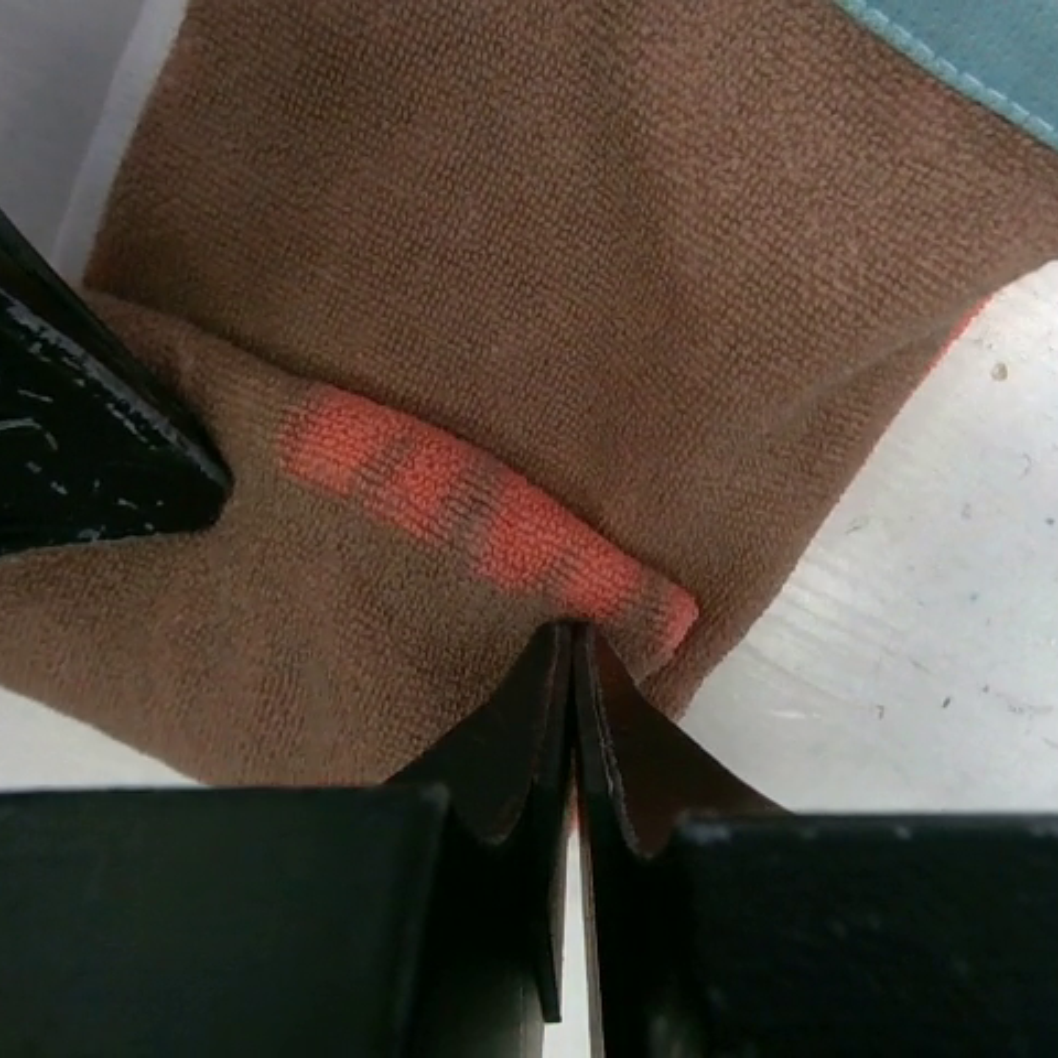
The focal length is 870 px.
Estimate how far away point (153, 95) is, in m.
0.133
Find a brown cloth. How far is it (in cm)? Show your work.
Location: (545, 303)
Edge pixels: (116, 192), (807, 539)
Apparent size = sqrt((807 - 116)^2 + (539 - 192)^2) = 773 px
Actual size: about 12.9 cm
Depth = focal length * actual size / apparent size = 870 * 12.9 / 773 = 14.5 cm
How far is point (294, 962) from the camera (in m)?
0.030
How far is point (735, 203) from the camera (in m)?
0.124
